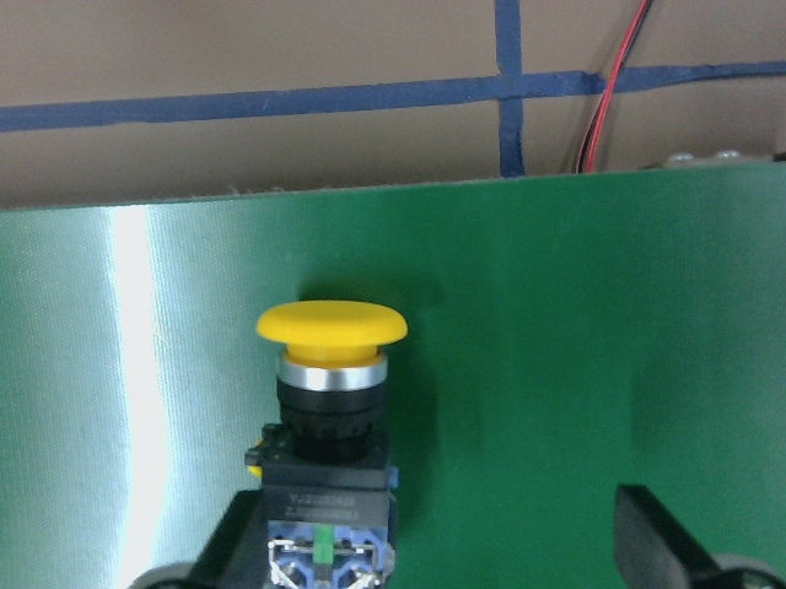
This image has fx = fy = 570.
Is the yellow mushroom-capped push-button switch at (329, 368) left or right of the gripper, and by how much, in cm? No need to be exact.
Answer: 3 cm left
